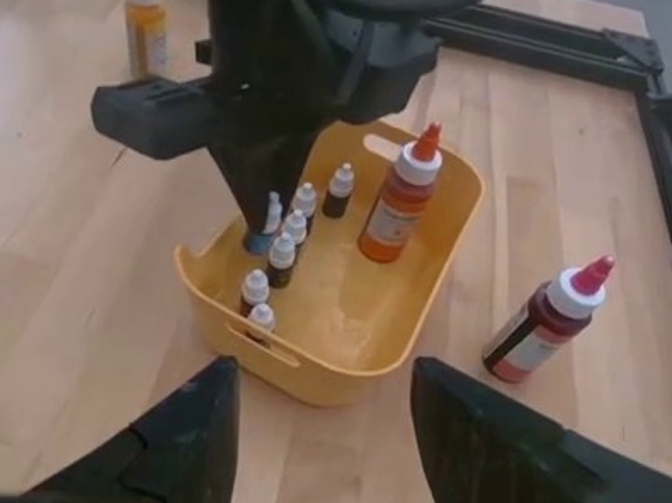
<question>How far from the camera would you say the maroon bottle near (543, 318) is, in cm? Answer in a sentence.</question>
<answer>The distance between the lens and the maroon bottle near (543, 318) is 33.4 centimeters.</answer>
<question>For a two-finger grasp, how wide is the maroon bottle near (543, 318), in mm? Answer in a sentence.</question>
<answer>In reality, the maroon bottle near (543, 318) is 35 millimeters wide.</answer>
